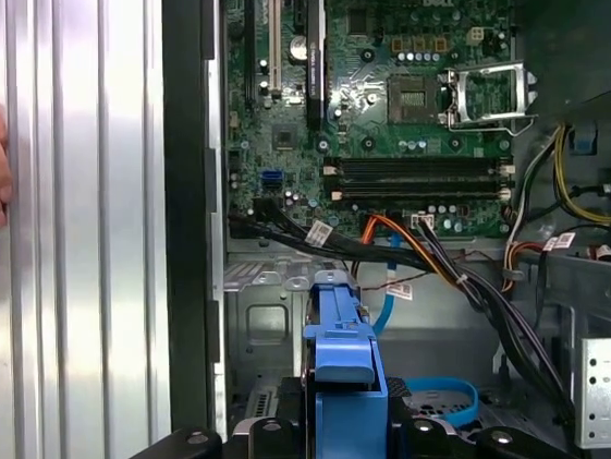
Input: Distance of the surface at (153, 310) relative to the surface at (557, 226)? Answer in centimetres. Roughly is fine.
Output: 37
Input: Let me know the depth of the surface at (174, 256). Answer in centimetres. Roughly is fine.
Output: 21
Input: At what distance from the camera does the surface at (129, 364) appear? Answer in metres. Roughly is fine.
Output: 0.39
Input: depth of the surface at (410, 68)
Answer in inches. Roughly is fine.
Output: 15
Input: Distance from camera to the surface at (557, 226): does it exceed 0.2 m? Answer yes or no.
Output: Yes
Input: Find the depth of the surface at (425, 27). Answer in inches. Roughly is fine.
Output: 14
